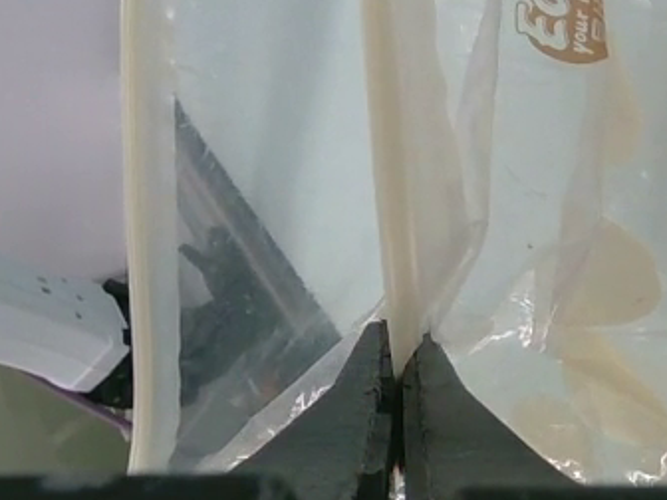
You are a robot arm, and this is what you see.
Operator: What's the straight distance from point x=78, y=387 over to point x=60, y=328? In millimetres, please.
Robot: About 55 mm
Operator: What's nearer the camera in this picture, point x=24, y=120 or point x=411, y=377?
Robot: Point x=411, y=377
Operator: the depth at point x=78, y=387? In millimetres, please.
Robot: About 546 mm
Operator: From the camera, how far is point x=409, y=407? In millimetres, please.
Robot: About 104 mm
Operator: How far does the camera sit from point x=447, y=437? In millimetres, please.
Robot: About 91 mm
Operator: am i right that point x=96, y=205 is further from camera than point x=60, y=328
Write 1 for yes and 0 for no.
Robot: 1
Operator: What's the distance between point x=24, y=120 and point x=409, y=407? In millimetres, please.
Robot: About 756 mm
